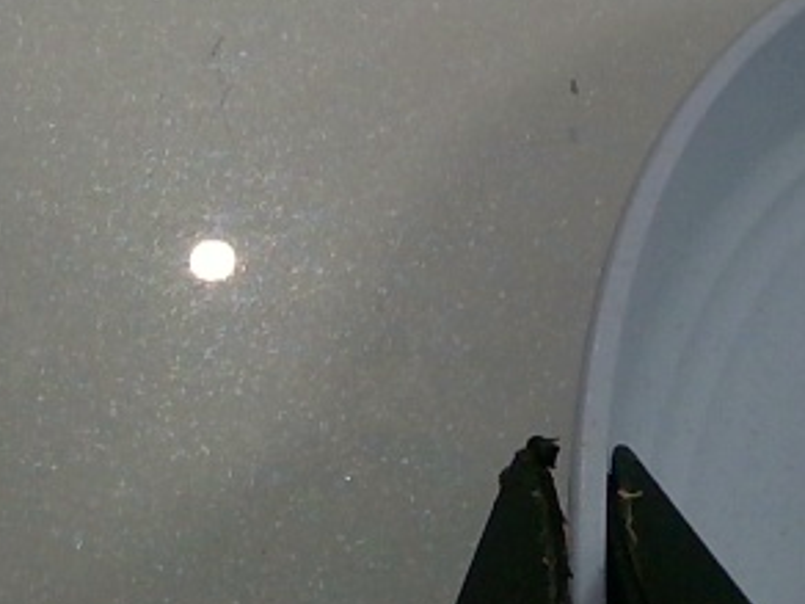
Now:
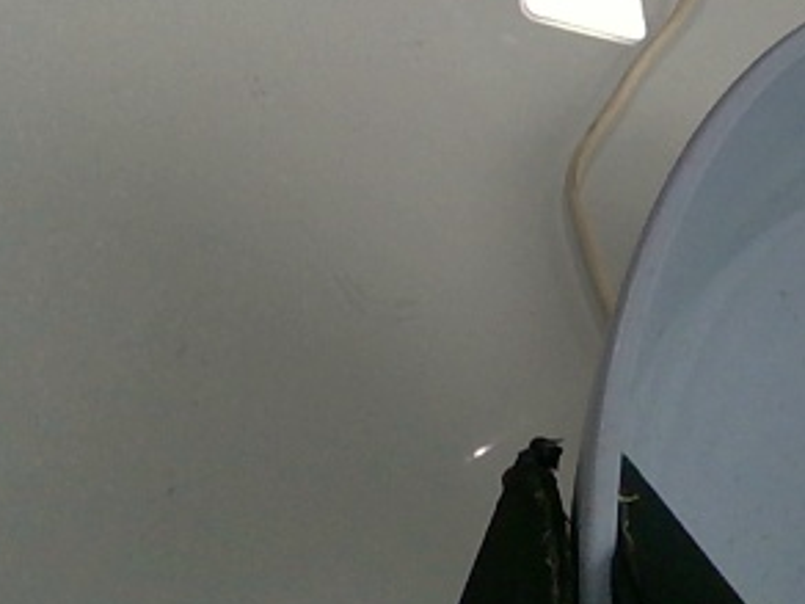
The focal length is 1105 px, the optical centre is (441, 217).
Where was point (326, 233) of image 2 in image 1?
out of view
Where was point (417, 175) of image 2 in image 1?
out of view
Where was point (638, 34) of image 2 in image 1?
out of view
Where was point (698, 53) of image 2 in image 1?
out of view
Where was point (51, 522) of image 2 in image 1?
out of view
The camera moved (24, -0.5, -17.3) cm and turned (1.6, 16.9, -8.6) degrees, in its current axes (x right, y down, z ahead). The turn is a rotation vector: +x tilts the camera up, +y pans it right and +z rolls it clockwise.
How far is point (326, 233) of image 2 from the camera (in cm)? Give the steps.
Same point in image 1: out of view, so can't triangulate
Depth by eye ~ 43.3 cm
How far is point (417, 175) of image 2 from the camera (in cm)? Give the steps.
Same point in image 1: out of view, so can't triangulate
Depth by eye ~ 46.8 cm
